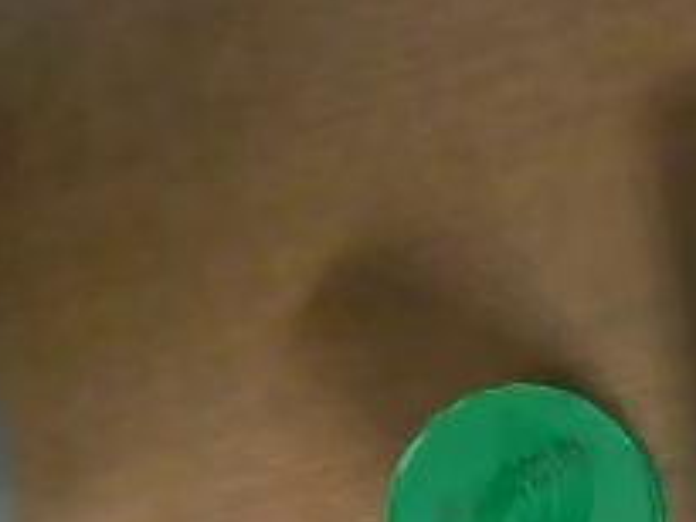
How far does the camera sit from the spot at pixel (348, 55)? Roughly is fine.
The spot at pixel (348, 55) sits 38cm from the camera.
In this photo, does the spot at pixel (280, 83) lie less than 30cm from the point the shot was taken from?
no
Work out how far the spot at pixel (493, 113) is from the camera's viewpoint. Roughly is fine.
The camera is separated from the spot at pixel (493, 113) by 36cm.
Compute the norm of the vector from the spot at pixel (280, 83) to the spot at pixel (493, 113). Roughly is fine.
The vector from the spot at pixel (280, 83) to the spot at pixel (493, 113) has a length of 7cm.
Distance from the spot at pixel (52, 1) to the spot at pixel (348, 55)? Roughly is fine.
In the real scene, the spot at pixel (348, 55) and the spot at pixel (52, 1) are separated by 12cm, point to point.
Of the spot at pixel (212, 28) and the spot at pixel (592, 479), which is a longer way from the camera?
Of the pair the spot at pixel (212, 28) and the spot at pixel (592, 479), the one farther out is the spot at pixel (212, 28).
